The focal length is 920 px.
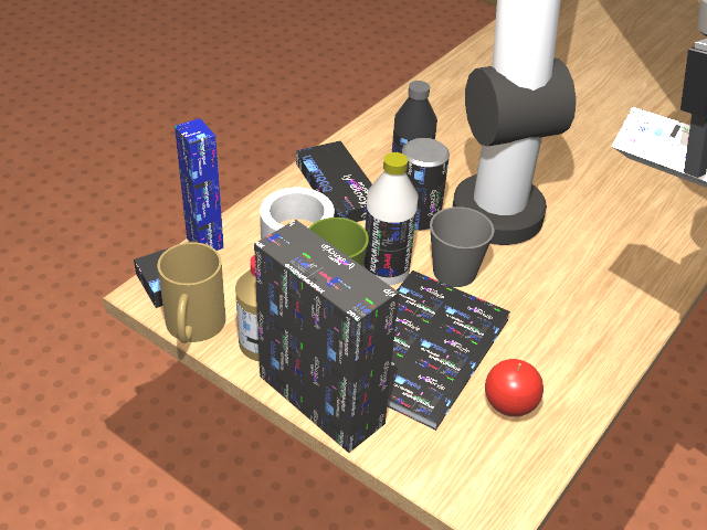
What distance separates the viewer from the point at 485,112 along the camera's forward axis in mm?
1200

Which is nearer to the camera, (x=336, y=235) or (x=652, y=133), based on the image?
(x=652, y=133)

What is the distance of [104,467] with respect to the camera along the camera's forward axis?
1.80 metres

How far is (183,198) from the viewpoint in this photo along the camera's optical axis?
1.24 metres

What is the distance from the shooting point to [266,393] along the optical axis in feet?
3.60

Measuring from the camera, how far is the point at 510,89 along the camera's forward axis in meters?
1.17

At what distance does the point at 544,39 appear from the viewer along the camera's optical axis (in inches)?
44.92

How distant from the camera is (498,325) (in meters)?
1.18

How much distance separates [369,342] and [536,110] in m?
0.43

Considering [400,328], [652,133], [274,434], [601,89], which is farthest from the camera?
[274,434]

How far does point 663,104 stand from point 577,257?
467mm

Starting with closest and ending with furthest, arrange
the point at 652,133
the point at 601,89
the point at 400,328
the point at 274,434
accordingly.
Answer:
the point at 652,133
the point at 400,328
the point at 601,89
the point at 274,434

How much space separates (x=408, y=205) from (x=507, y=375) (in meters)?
0.25

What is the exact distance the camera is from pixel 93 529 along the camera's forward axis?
1.70 m

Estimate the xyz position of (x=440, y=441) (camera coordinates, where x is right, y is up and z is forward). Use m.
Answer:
(0.100, -0.203, 1.058)

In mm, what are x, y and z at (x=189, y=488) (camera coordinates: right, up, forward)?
(-316, -431, 1770)

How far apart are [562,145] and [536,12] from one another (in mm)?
418

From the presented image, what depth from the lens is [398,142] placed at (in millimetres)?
1326

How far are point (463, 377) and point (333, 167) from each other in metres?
0.43

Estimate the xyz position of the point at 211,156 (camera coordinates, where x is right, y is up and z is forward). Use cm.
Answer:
(-18.1, 13.9, 117.1)

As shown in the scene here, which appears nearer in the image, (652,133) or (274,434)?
(652,133)

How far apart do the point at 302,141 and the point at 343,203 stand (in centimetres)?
133.1
